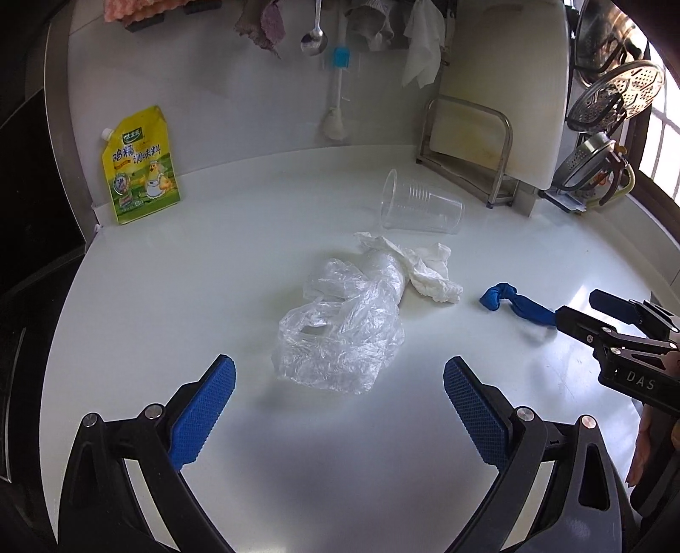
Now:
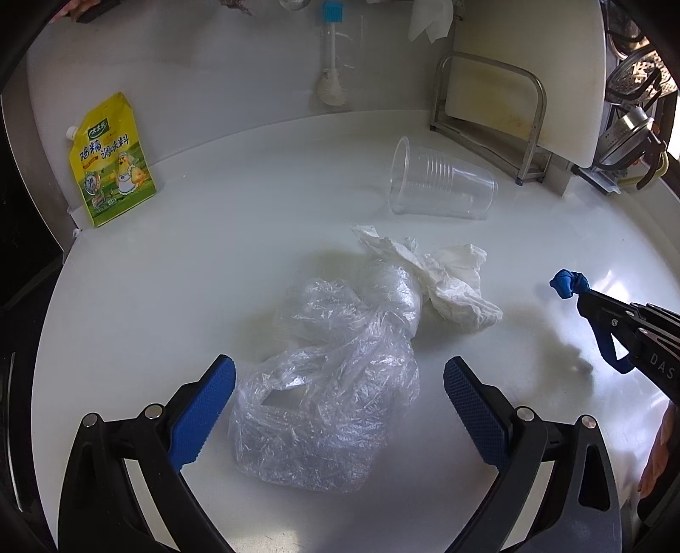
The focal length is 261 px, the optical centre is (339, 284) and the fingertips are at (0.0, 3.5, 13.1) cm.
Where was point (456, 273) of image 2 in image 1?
[430, 265]
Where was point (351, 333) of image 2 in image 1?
[358, 291]
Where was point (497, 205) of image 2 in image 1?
[469, 225]
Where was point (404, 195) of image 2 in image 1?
[391, 214]
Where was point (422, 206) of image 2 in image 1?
[406, 222]
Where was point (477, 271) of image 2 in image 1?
[444, 263]
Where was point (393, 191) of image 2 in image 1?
[383, 212]
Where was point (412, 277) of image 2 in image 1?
[397, 262]
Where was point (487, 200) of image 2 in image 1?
[457, 218]
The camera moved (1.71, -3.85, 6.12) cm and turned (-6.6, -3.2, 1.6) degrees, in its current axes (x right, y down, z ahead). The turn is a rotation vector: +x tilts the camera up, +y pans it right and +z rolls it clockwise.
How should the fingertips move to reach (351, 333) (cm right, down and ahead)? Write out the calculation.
In image 1: (358, 291)
Lens distortion: small
With the camera's turn undone = (358, 291) rotated by (6.6, 3.2, -1.6) degrees = (373, 260)
Disparity in y = 260 - 333 = -73 px
Pixels from centre = 260 - 284 = -24 px
Depth = (focal length * move down - pixels from centre * move ahead) / disparity = (261 * (-3.85) - (-24) * 6.12) / (-73) = (-1004.85 - (-146.88)) / (-73) = -857.97 / (-73) = 11.8 cm
Right of the camera = (x - centre x) * depth / focal length = (351 - 339) * 11.8 / 261 = 0.5 cm
Down from the camera = (y - centre y) * depth / focal length = (333 - 284) * 11.8 / 261 = 2.2 cm
From the fingertips = (right, down, depth) - fingertips = (0.5, 2.2, 11.8) - (0.0, 3.5, 13.1) = (0.5, -1.3, -1.3) cm
Would the fingertips close on that exact spot? maybe
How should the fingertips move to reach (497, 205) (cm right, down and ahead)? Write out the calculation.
In image 1: (469, 225)
Lens distortion: too large to triangulate
Depth by eye ~ 24.9 cm
Right of the camera ~ 18.0 cm
Down from the camera ~ -9.0 cm
From the fingertips = (right, down, depth) - fingertips = (18.0, -9.0, 24.9) - (0.0, 3.5, 13.1) = (18.0, -12.5, 11.8) cm
Would the fingertips close on that exact spot? no
